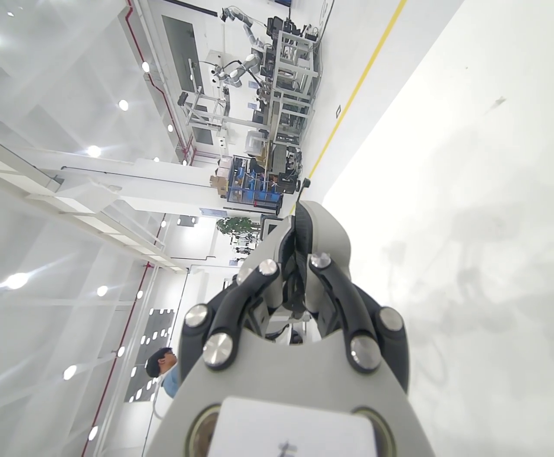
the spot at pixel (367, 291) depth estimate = 0.388 metres.
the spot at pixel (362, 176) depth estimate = 0.476 metres.
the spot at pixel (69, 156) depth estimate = 3.965 metres.
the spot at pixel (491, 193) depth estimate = 0.209 metres.
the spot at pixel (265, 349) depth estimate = 0.061 metres.
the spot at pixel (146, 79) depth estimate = 5.387 metres.
